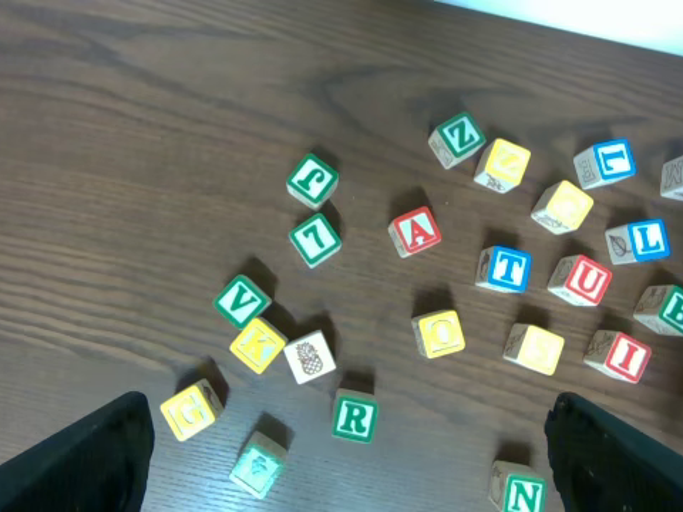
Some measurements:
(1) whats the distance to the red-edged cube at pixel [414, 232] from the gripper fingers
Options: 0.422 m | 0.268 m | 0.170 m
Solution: 0.268 m
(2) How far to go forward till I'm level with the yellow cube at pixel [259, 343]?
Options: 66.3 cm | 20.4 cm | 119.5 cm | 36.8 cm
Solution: 20.4 cm
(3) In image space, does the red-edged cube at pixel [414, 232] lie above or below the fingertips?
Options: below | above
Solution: above
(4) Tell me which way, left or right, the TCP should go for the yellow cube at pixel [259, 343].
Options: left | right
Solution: left
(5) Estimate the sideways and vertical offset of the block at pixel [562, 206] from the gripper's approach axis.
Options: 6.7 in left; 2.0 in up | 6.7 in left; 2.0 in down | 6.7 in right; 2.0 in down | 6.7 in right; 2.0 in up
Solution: 6.7 in right; 2.0 in down
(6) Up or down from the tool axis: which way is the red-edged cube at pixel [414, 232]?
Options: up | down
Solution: down
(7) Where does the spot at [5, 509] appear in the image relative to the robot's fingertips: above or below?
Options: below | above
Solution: below
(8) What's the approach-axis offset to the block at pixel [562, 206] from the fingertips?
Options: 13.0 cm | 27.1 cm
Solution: 27.1 cm
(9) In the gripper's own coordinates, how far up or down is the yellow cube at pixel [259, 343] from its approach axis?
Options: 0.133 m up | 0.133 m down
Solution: 0.133 m down
